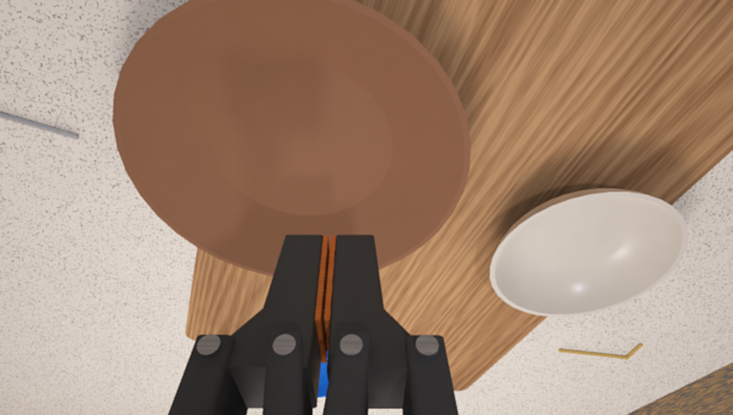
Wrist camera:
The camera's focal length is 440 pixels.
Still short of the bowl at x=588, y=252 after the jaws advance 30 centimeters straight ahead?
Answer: no
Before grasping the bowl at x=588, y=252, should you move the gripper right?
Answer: yes
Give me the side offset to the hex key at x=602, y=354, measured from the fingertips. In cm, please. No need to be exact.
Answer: 22 centimeters to the right
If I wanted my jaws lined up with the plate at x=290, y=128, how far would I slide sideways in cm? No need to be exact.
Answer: 3 centimeters to the left
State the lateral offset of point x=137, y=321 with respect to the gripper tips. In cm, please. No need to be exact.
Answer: 18 centimeters to the left
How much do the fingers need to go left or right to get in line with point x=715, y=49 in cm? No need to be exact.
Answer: 17 centimeters to the right
